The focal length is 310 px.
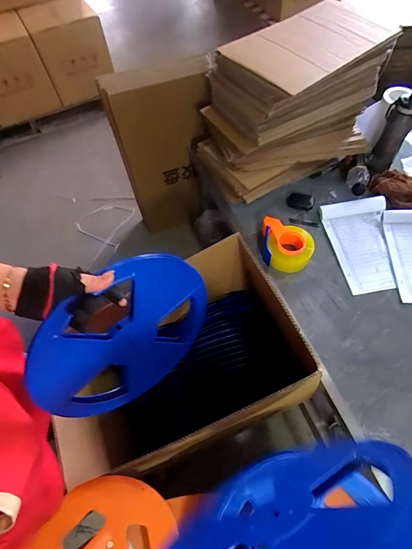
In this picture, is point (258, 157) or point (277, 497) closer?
point (277, 497)

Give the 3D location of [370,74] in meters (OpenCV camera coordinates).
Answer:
(0.475, -0.569, 0.949)

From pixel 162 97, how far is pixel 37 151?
130.9 cm

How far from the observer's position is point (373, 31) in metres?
0.842

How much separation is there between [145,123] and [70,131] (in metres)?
1.178

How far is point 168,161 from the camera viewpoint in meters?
1.256

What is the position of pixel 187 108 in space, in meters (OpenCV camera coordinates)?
(-0.062, -0.555, 1.123)

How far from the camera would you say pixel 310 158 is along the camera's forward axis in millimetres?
1051

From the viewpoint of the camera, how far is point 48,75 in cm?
180.2

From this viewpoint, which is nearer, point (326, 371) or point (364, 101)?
point (326, 371)

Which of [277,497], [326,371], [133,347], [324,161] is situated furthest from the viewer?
[324,161]

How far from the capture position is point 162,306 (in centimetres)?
53.1

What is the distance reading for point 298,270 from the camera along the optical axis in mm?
900

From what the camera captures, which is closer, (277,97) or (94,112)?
(277,97)

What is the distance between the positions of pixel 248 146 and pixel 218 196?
24.8 cm

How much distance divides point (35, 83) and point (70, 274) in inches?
73.89

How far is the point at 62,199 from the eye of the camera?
1.832 meters

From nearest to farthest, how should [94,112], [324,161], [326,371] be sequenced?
[326,371], [324,161], [94,112]

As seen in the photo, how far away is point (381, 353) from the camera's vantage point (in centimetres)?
76.4

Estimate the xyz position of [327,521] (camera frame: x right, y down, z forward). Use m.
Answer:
(0.120, 0.245, 0.276)

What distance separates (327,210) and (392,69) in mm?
887

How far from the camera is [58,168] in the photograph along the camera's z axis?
208.5 cm

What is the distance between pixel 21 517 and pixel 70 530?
0.200 m
